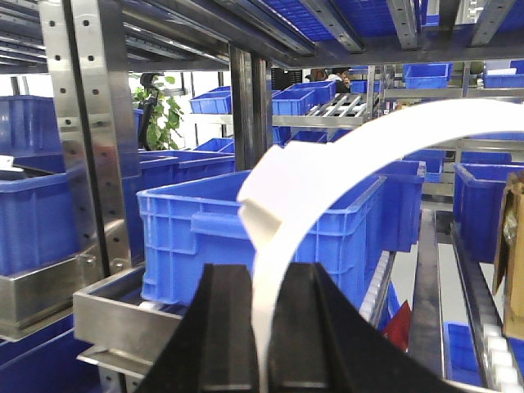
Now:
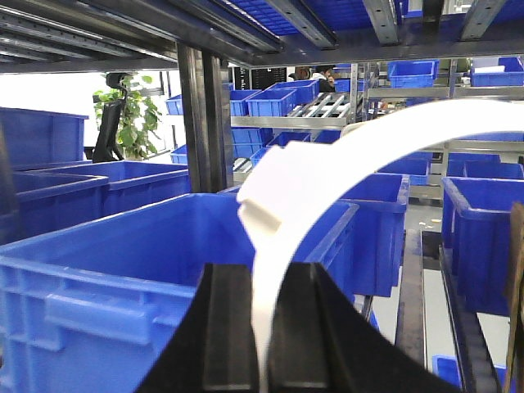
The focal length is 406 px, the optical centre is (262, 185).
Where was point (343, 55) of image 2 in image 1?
[369, 58]
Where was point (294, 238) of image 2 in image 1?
on the gripper
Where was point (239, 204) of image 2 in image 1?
hidden
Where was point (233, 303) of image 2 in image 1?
on the gripper
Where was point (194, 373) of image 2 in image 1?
on the gripper
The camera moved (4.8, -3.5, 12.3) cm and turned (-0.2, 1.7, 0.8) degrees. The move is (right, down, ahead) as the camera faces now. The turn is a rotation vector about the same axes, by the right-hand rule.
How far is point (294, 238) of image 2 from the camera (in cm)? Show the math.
In image 1: it moves with the camera, so can't triangulate
Depth by eye: about 9.6 cm
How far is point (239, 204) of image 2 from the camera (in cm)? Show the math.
In image 1: hidden, so can't triangulate
Depth by eye: about 74.8 cm
